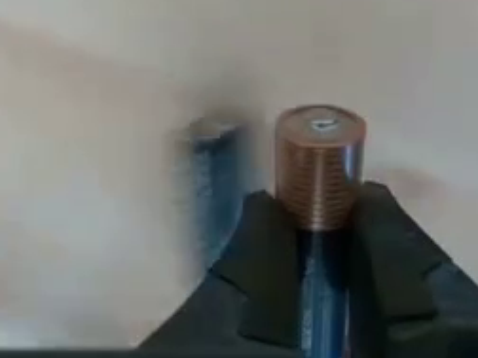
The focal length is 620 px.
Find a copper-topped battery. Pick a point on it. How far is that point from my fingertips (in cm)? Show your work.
Where the fingertips would meet: at (284, 225), depth ≈ 10.9 cm
Copper-topped battery: at (319, 131), depth ≈ 9.7 cm
Forward = object depth − fingertip depth = 9.7 − 10.9 = -1.2 cm
Right of the fingertips ≈ 0.4 cm
Down from the fingertips ≈ -1.7 cm
Straight-line distance = √(forward² + right² + down²) = √((-1.2)² + 0.4² + (-1.7)²) = 2.1 cm
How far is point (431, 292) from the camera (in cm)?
6.9
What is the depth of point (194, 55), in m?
0.14
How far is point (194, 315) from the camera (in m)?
0.07
